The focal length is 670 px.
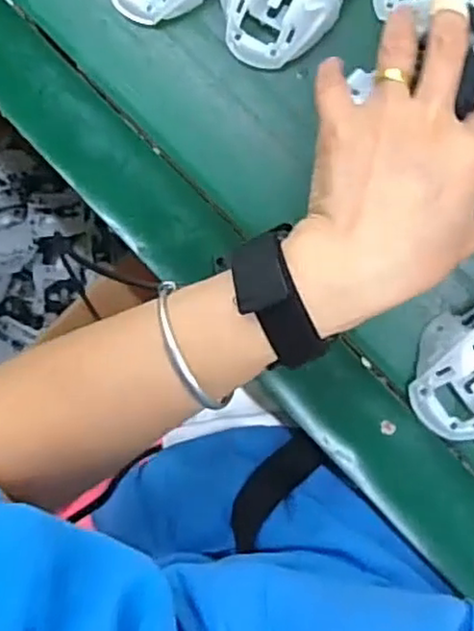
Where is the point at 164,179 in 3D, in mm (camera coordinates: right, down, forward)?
(-42, -82, 387)

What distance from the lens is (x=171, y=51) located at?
0.384 m

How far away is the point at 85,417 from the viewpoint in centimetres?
30.4

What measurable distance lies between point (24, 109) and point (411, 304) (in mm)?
252

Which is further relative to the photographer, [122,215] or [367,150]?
[122,215]

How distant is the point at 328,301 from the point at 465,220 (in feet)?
0.238

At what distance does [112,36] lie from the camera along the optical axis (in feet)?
1.266

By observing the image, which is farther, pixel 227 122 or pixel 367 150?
pixel 227 122

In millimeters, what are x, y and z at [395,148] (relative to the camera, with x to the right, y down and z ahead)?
(69, -74, 283)

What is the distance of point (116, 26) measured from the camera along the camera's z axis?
38.4 centimetres

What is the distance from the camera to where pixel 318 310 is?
0.946ft

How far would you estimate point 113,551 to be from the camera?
231 millimetres

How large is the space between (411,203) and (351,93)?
7.3cm

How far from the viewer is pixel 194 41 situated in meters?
0.382

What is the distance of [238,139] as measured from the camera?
1.254 feet

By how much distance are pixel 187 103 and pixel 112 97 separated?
46 millimetres

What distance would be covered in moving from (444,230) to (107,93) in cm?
21.9

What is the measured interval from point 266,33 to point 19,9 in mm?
153

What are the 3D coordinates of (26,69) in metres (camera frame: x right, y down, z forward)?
(-0.126, -0.149, 0.389)

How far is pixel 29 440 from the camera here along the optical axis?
0.290m
